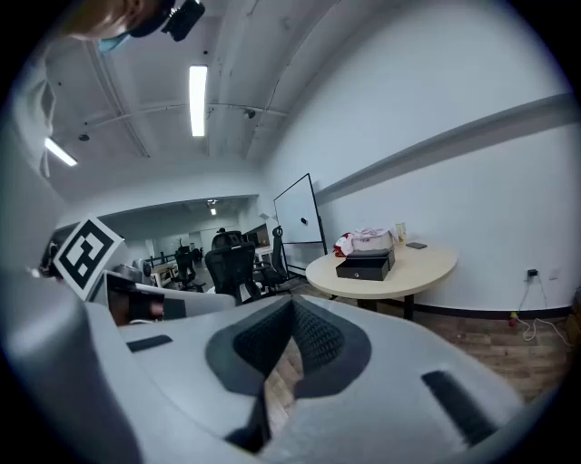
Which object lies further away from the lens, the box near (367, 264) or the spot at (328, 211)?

The spot at (328, 211).

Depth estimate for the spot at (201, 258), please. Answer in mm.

4148 mm.

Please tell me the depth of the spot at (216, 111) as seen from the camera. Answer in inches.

66.8 in.

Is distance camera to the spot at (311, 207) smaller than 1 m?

No.

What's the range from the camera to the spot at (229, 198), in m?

3.182 m.

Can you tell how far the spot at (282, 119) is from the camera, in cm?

212.5 cm.

